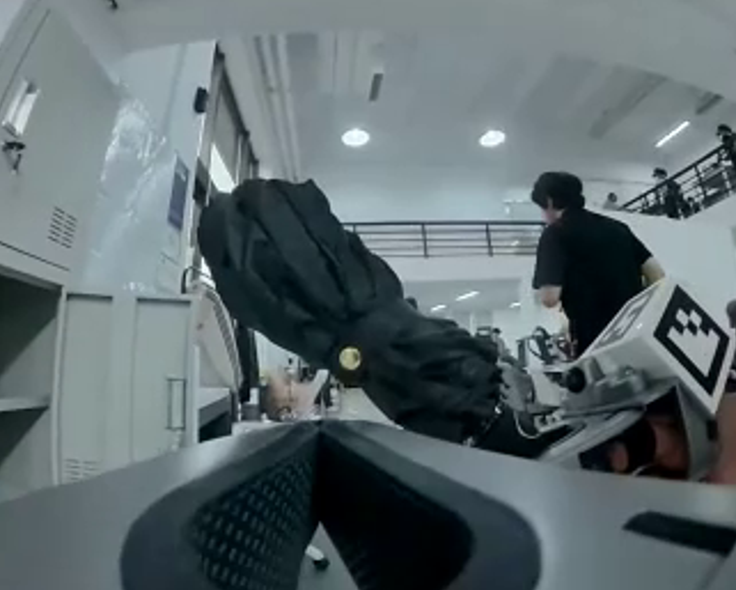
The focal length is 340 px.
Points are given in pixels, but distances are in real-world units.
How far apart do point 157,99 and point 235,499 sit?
2200 millimetres

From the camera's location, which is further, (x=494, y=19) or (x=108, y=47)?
(x=494, y=19)

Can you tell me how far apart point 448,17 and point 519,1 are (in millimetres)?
357

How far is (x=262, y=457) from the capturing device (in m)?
0.083

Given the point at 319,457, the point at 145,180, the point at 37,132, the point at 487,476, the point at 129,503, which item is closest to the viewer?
the point at 129,503

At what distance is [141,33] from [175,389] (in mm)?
1637

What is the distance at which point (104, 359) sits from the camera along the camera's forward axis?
50.5 cm

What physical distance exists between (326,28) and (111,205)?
3.999ft

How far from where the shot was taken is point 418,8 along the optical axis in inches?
48.68

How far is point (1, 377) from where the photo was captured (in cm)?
47.3

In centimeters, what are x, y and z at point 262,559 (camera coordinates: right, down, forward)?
(-2.5, 7.1, 7.8)

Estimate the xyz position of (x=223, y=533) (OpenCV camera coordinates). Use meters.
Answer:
(-0.030, 0.054, 0.065)

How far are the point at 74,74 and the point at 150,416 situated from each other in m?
0.675

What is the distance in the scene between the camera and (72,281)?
50.7 cm

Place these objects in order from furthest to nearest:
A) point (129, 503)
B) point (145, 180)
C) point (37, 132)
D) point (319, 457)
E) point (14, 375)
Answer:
point (145, 180)
point (14, 375)
point (37, 132)
point (319, 457)
point (129, 503)

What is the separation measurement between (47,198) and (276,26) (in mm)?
1327

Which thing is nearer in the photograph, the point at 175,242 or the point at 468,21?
the point at 468,21

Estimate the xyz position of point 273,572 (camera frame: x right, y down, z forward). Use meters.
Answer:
(-0.023, 0.078, 0.082)

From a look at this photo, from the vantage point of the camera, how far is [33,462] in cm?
46.1

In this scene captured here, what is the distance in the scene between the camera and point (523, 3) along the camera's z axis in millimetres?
1241

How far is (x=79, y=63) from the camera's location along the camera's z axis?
1.443 ft

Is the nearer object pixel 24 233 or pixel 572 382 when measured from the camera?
pixel 572 382

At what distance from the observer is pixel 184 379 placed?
0.562 metres
